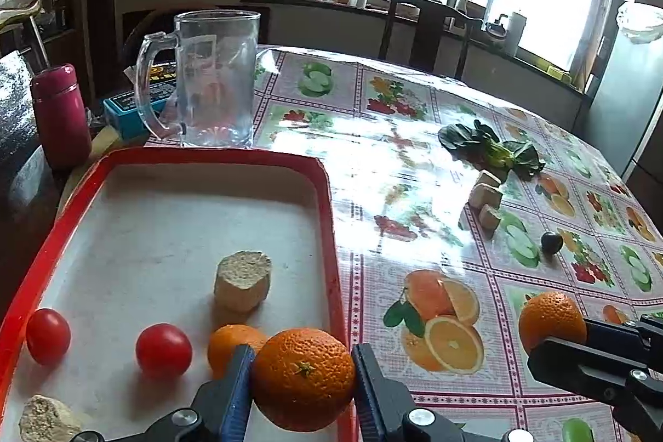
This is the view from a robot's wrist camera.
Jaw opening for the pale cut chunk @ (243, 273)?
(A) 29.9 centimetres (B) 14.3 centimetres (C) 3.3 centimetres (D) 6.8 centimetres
(C) 3.3 centimetres
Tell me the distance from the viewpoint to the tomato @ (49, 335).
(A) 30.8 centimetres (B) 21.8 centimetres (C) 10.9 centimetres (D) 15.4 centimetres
(D) 15.4 centimetres
